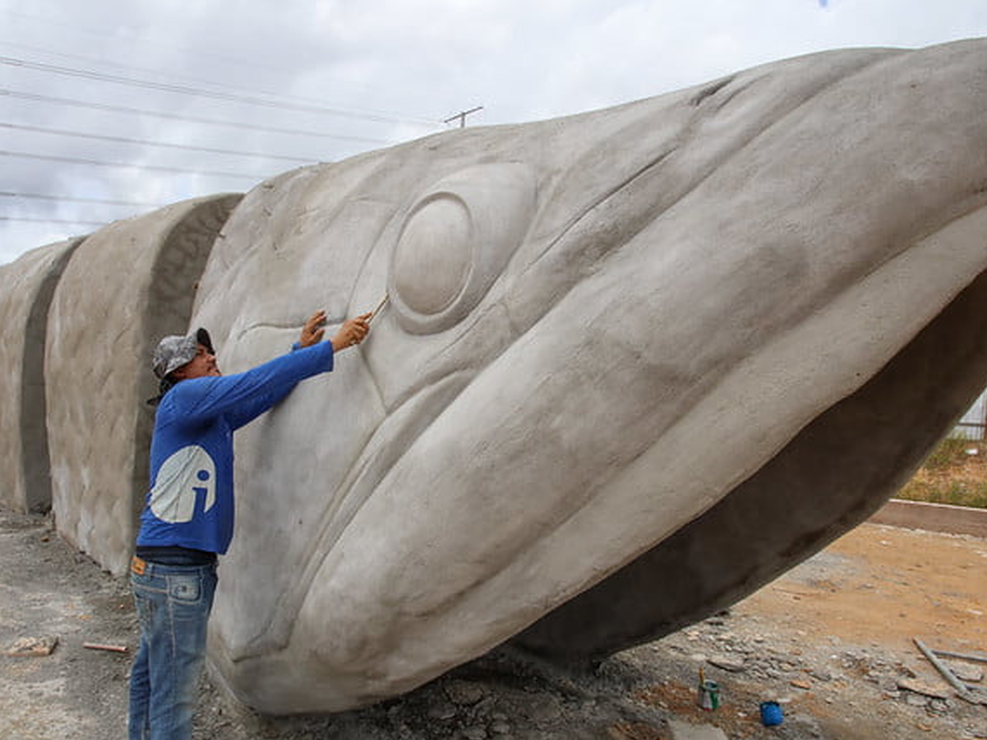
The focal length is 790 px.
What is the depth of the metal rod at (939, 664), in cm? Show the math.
Edges: (915, 637), (969, 696)
Real size ≈ 41.6 cm
Apparent size = √((969 - 915)² + (696 - 637)²) = 80 px
Depth = focal length · real size / apparent size = 790 · 41.6 / 80 = 410.8 cm
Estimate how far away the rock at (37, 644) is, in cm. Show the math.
Edges: (10, 645), (59, 645)
Real size ≈ 23.3 cm
Apparent size = 59 - 10 = 49 px
Depth = focal length · real size / apparent size = 790 · 23.3 / 49 = 375.7 cm
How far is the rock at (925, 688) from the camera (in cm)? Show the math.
Edges: (896, 681), (949, 695)
Real size ≈ 26.9 cm
Apparent size = √((949 - 896)² + (695 - 681)²) = 55 px
Depth = focal length · real size / apparent size = 790 · 26.9 / 55 = 386.4 cm
